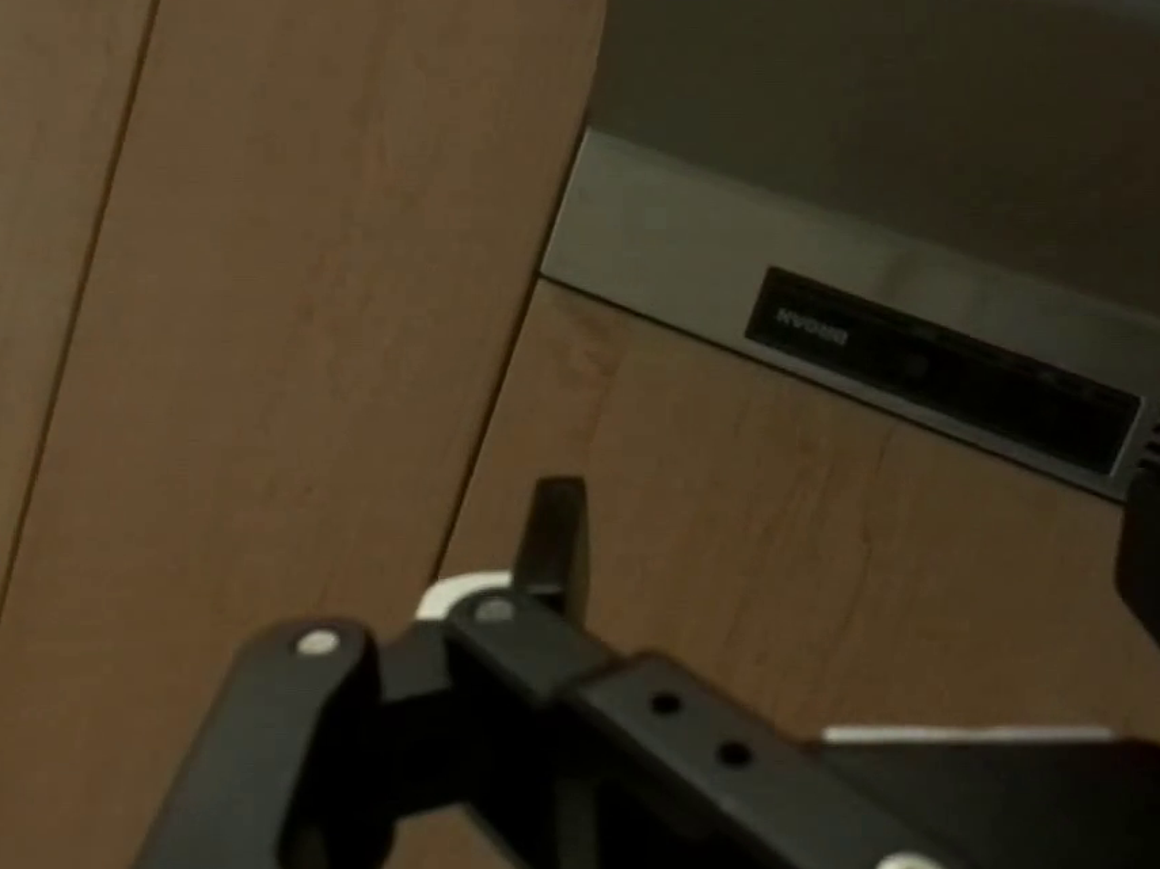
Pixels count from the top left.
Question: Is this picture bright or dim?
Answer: The picture is rather dim, with dull, shadowy lighting.

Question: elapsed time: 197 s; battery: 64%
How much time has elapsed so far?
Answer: 197 seconds

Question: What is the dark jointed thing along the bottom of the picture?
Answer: Part of a robot gripper

Question: Is the black panel seen at <946, 368>'s width under 0.02 meters?
Answer: no

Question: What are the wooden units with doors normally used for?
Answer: Storing kitchen items

